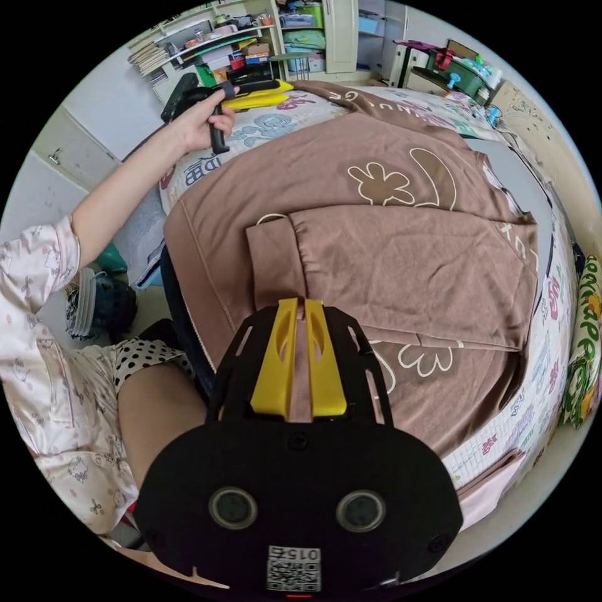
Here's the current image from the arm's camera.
### How much distance separates the camera from the surface at <167, 264>?
In this image, the depth of the surface at <167, 264> is roughly 0.320 metres.

### Give me the range from the camera to the surface at <163, 365>.
Along the camera's viewing axis, the surface at <163, 365> is 0.394 metres out.

### Find the distance between the surface at <222, 219> and the camera.
The camera is separated from the surface at <222, 219> by 0.287 metres.

### For this photo, is the surface at <255, 198> or the surface at <408, 328> closer to the camera?
Looking at the surface at <255, 198> and the surface at <408, 328>, the camera sits closer to the surface at <408, 328>.

